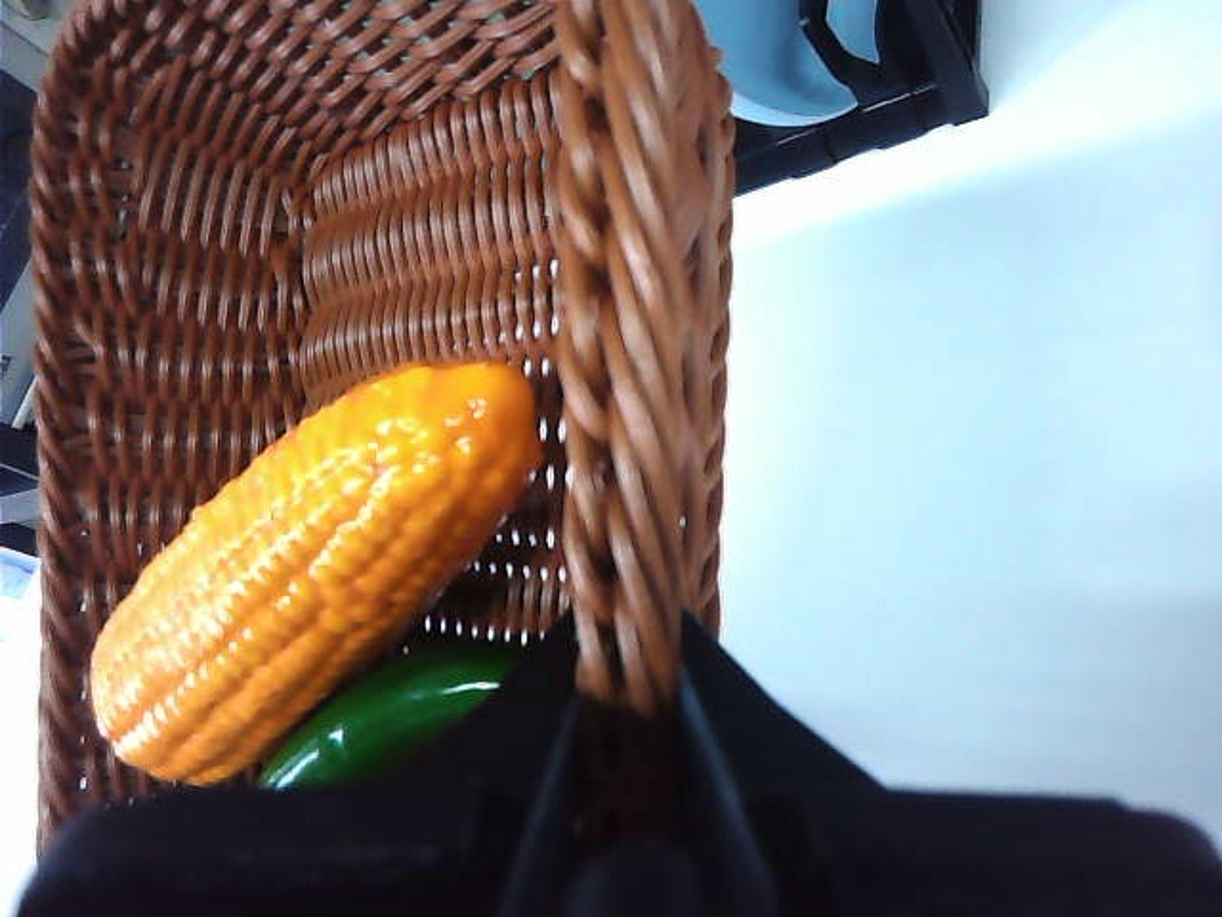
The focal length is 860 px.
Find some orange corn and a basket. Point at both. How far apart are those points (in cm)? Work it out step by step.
Orange corn: at (325, 549), depth ≈ 14.8 cm
Basket: at (294, 199), depth ≈ 24.7 cm
Offset in the image plane ≈ 9.9 cm
Depth offset = 24.7 − 14.8 = 9.9 cm
Distance = √(offset in the image plane² + depth offset²) = √(9.9² + 9.9²) = 14.0 cm
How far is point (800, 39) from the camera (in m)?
0.411
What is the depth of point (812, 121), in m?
0.411
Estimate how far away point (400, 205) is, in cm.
22.3
